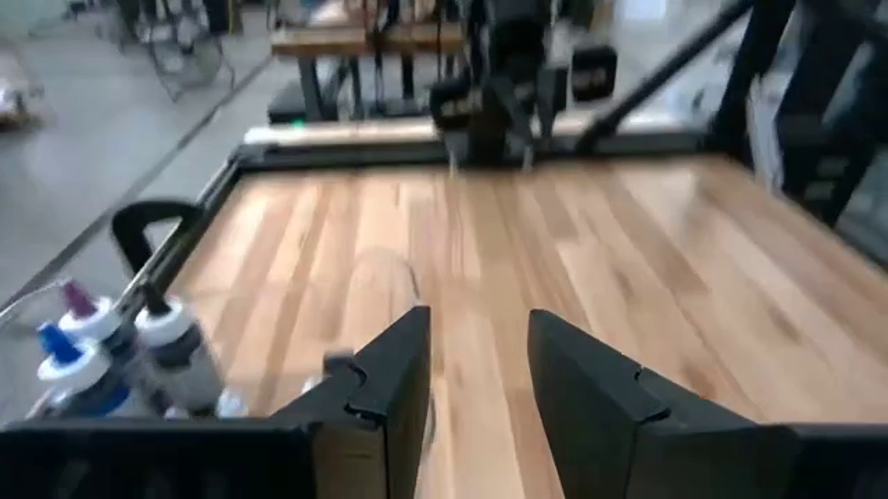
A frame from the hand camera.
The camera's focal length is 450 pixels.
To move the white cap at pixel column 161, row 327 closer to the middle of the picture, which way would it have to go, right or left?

right

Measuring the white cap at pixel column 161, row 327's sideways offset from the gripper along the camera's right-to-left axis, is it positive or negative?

positive

